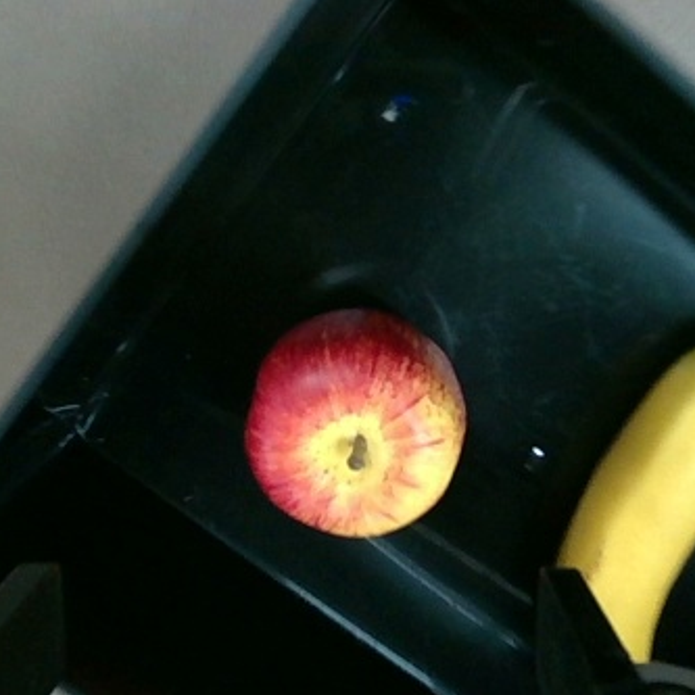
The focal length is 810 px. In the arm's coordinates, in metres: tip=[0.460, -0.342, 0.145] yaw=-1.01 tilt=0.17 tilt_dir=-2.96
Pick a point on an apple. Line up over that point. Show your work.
Apple: pixel (355, 424)
Going straight down, the gripper lands at: (335, 438)
Offset right in the image ≈ 0.006 m
Offset up in the image ≈ 0.004 m
Image right, in the arm's axes = (cos(yaw), sin(yaw)) = (cos(-1.01), sin(-1.01)) = (0.532, -0.847)
Image up, in the arm's axes = (-sin(yaw), cos(yaw)) = (0.847, 0.532)
Move = offset right × image right + offset up × image up = 0.006 × (0.532, -0.847) + 0.004 × (0.847, 0.532) = (0.007, -0.003) m
Target = tip + move = (0.460, -0.342) + (0.007, -0.003) = (0.467, -0.345) m
Distance to move = √(0.007² + (-0.003)²) = 0.008 m
Already lined up (within 0.02 m)? 0.008 < 0.02, so yes
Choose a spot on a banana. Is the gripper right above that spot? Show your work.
Banana: pixel (677, 468)
Going straight down, the gripper lands at: (335, 438)
Offset right in the image ≈ 0.114 m
Offset up in the image ≈ -0.024 m
Image right, in the arm's axes = (cos(yaw), sin(yaw)) = (cos(-1.01), sin(-1.01)) = (0.532, -0.847)
Image up, in the arm's axes = (-sin(yaw), cos(yaw)) = (0.847, 0.532)
Move = offset right × image right + offset up × image up = 0.114 × (0.532, -0.847) + (-0.024) × (0.847, 0.532) = (0.040, -0.109) m
Target = tip + move = (0.460, -0.342) + (0.040, -0.109) = (0.500, -0.451) m
Distance to move = √(0.040² + (-0.109)²) = 0.116 m
Lined up (within 0.02 m)? 0.116 ≥ 0.02, so no
